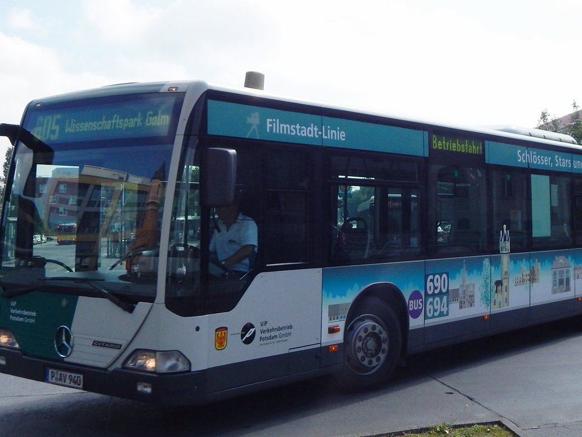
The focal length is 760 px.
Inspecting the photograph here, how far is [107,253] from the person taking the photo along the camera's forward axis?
20.8ft

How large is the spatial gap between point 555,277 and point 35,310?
7821 millimetres

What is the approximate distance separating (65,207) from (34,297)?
85 cm

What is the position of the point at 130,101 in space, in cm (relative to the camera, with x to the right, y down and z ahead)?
(-137, -101, 655)

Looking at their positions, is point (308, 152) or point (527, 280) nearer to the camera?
point (308, 152)

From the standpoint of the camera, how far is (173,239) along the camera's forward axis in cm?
606

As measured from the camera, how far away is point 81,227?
6.47 metres

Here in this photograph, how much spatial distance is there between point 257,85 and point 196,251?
94.7 inches

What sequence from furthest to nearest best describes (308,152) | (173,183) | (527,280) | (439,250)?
1. (527,280)
2. (439,250)
3. (308,152)
4. (173,183)

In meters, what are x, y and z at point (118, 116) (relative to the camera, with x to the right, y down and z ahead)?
(-1.48, -0.88, 6.54)

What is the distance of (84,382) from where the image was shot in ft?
20.7

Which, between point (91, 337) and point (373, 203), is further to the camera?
point (373, 203)

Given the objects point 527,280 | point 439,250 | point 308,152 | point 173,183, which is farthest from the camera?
point 527,280

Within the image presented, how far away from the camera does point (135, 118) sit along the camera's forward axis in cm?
646

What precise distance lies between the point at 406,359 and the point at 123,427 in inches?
147

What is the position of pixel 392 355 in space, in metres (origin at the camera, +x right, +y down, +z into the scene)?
(1.13, 1.52, 8.38)

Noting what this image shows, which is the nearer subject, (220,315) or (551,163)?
(220,315)

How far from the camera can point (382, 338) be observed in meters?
8.21

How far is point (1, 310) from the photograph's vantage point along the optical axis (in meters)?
7.04

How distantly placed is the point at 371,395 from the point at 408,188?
234 cm

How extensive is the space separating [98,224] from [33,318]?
1.15 meters

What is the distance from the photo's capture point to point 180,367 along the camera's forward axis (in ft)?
19.9

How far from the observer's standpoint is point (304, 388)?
27.9ft
